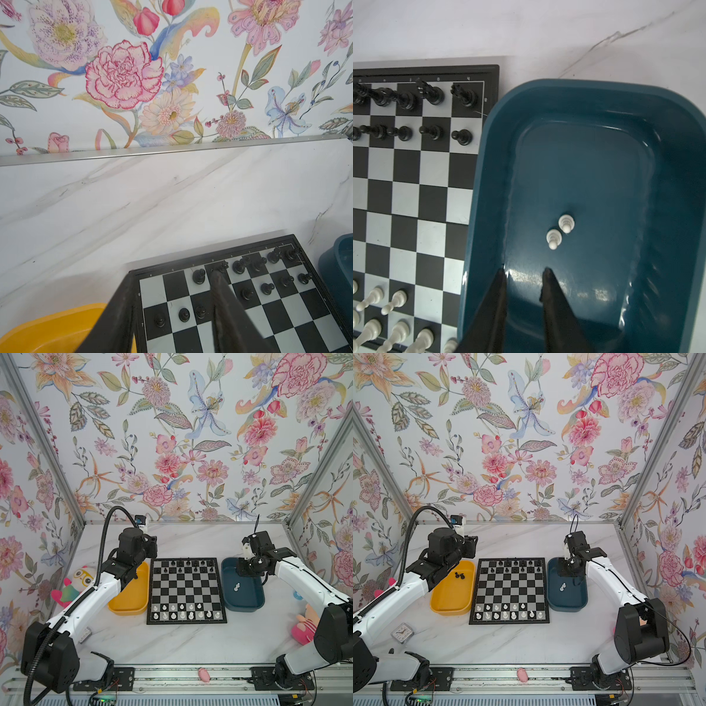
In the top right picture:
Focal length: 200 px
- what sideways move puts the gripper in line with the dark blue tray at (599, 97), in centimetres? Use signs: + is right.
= 6.1
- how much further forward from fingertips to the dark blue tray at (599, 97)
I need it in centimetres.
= 9.5
